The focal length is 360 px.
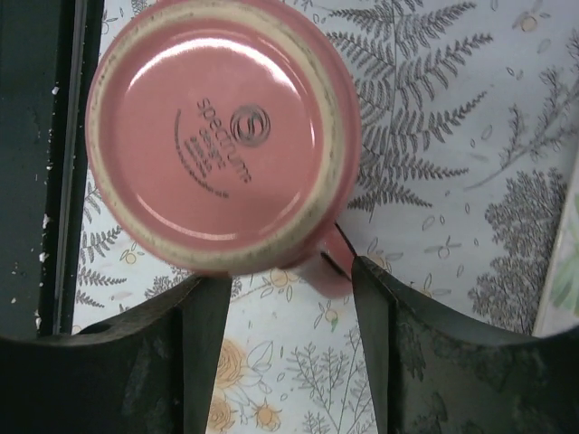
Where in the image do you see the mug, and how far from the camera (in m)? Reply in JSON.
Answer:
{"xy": [222, 136], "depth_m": 0.103}

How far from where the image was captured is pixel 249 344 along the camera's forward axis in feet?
0.79

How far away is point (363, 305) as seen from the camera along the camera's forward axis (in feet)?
0.42

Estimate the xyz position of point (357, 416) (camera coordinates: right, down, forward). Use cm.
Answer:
(4.4, 13.3, 23.9)

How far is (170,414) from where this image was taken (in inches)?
3.16

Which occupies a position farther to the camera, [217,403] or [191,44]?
[217,403]

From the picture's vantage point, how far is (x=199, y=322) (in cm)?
10.2

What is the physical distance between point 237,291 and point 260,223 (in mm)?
140

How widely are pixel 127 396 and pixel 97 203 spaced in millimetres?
206

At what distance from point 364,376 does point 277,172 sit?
184 mm

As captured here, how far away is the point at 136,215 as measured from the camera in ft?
0.35

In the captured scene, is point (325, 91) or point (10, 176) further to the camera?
point (10, 176)

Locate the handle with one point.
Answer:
(330, 264)

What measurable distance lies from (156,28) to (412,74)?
0.491ft

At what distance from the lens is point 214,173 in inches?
4.13

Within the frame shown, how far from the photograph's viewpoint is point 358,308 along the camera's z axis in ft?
0.45

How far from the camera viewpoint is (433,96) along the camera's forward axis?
0.20 metres

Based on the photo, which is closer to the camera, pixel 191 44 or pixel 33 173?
pixel 191 44

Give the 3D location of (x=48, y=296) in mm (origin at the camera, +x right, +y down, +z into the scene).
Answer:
(-177, 54, 253)
